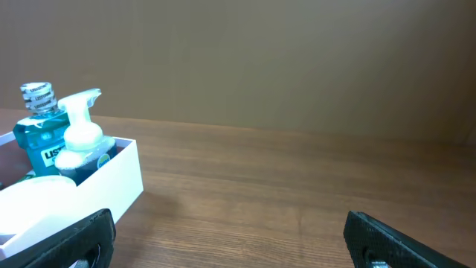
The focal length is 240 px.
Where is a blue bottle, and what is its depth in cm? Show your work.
Pixel: (39, 130)
Edges: (34, 170), (49, 83)
Span in pixels = sqrt((49 - 34)^2 + (170 - 83)^2) = 88 px
Actual span ≈ 11.4 cm
Depth = focal length * actual span / span in pixels = 240 * 11.4 / 88 = 31.1 cm
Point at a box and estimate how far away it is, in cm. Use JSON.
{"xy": [109, 190], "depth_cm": 30.5}
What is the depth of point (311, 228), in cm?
33.6
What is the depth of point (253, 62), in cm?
56.4
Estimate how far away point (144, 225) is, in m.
0.328
